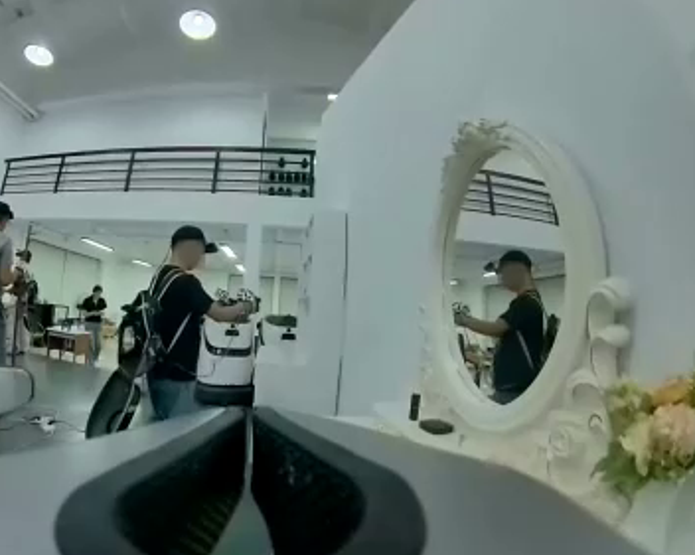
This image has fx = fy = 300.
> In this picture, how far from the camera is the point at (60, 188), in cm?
~328.8cm
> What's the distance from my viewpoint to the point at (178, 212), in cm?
~371.6cm
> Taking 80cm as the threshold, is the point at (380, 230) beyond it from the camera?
yes
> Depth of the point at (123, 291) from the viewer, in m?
~4.563m
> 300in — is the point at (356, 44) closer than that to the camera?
yes
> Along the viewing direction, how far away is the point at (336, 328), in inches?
~83.6in
